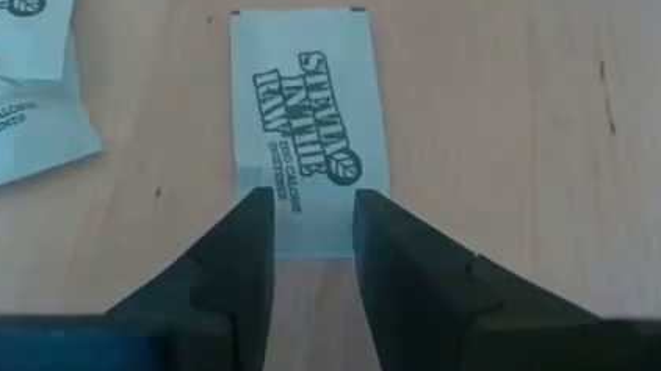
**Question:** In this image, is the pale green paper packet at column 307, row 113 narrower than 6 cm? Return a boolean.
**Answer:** true

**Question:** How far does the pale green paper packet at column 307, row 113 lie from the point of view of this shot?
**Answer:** 12.0 cm, roughly.

